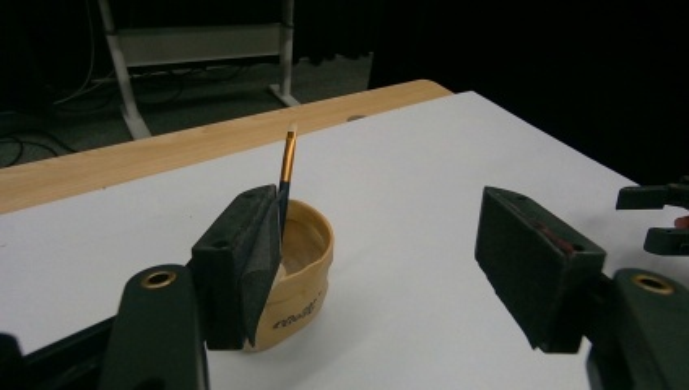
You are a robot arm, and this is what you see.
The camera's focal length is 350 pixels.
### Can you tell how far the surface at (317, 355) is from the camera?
25.2 centimeters

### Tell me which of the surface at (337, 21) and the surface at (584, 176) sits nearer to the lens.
The surface at (584, 176)

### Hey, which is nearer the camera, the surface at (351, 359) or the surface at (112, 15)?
The surface at (351, 359)

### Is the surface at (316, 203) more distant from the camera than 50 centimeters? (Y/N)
N

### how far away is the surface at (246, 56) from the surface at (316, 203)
151.2 centimeters

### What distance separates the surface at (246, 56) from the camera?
165.5 centimeters

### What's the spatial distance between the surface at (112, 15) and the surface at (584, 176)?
156.2 centimeters

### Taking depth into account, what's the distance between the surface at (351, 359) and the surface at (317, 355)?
2.5 centimeters

